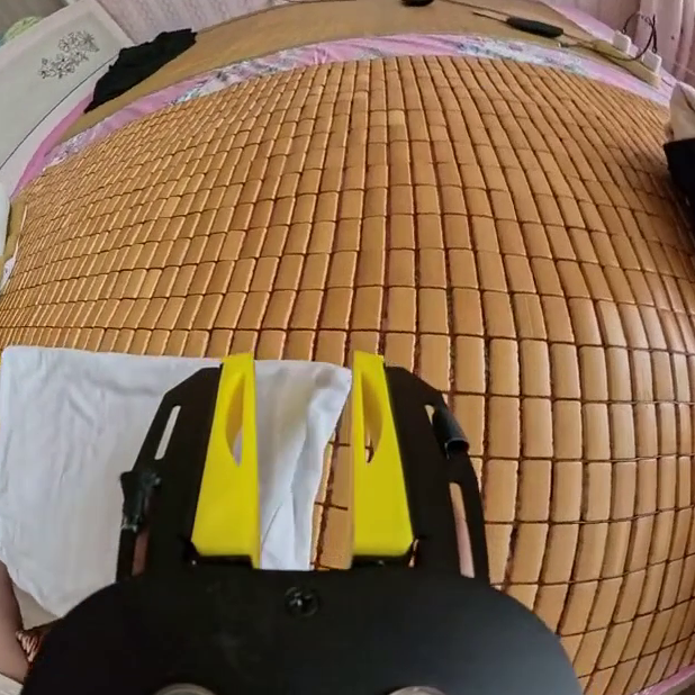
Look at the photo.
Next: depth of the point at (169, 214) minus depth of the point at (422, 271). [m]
0.103 metres

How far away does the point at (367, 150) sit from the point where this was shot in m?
0.348 metres

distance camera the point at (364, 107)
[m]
0.385 metres

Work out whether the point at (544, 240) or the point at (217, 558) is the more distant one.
The point at (544, 240)

